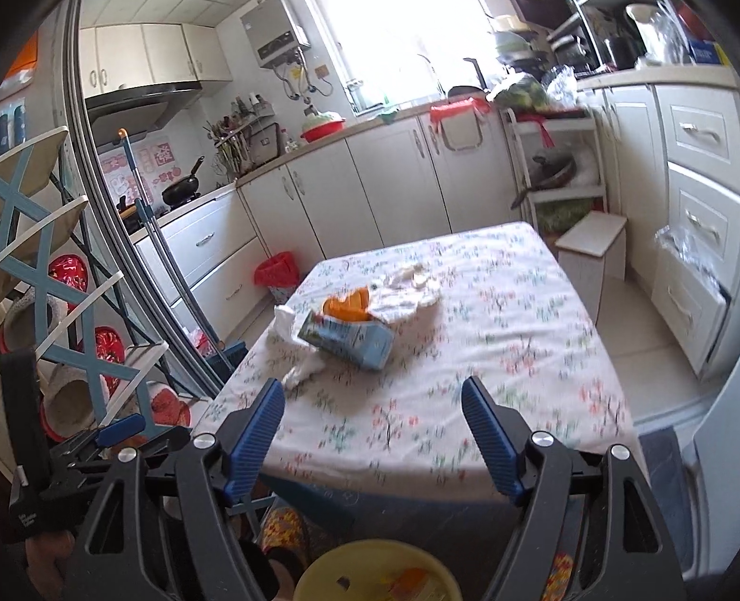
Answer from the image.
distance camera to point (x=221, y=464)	6.6 cm.
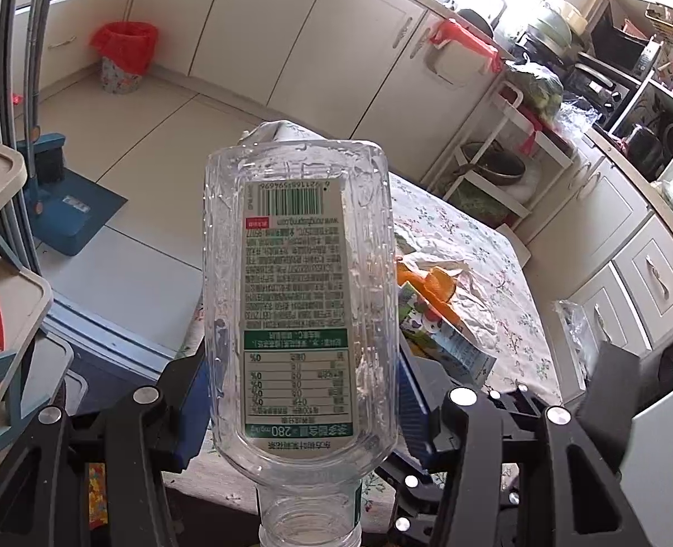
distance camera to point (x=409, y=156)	137.8 cm.
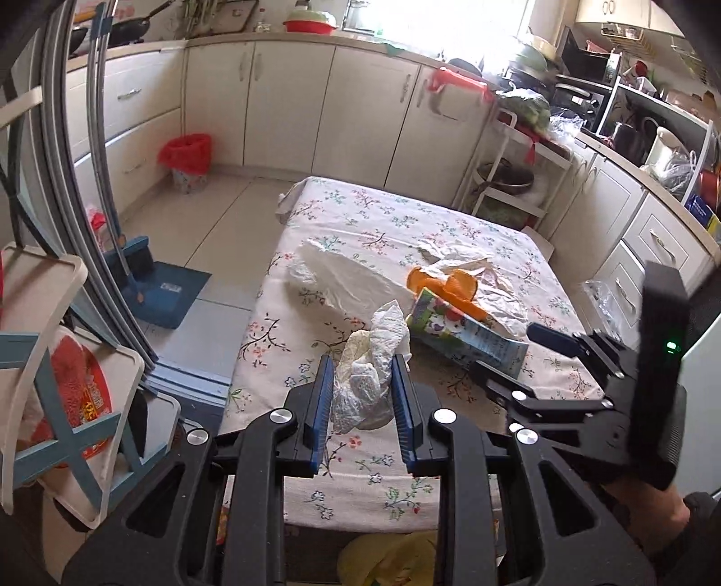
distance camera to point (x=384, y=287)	23.6 cm.
